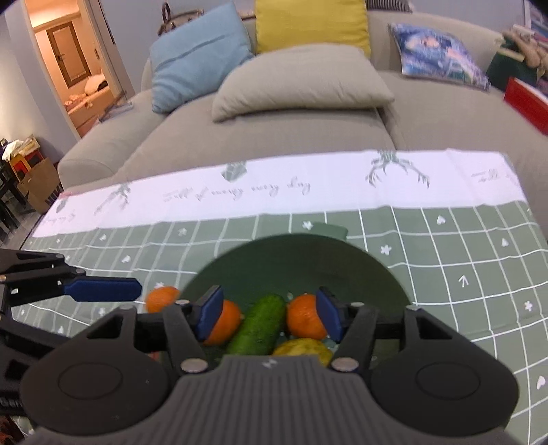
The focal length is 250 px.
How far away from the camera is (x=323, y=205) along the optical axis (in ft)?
1.155

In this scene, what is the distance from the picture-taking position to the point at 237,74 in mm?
622

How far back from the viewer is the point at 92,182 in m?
0.636

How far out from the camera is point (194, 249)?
0.342 m

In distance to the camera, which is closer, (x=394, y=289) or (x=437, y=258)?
(x=394, y=289)

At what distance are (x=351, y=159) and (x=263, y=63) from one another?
1.421ft

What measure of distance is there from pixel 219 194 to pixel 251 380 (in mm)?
390

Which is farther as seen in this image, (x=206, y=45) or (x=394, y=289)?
(x=206, y=45)

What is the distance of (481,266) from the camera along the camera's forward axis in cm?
23.0

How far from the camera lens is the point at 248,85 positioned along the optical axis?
0.557m

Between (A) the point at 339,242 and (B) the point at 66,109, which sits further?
(B) the point at 66,109

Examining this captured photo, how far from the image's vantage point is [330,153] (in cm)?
43.8

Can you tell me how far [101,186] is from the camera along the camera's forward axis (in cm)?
57.9

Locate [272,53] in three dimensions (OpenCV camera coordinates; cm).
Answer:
(0.4, -56.9, 68.1)

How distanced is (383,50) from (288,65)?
0.504 meters

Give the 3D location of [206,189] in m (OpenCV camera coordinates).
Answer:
(-0.113, -0.073, 0.436)

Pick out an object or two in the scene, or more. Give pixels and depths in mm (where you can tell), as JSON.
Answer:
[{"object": "cucumber", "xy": [260, 323], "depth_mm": 206}, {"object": "tablecloth", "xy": [445, 246], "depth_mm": 264}, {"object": "yellow fruit", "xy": [301, 349]}, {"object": "dark green bowl", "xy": [369, 264], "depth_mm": 194}]

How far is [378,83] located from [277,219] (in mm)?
417
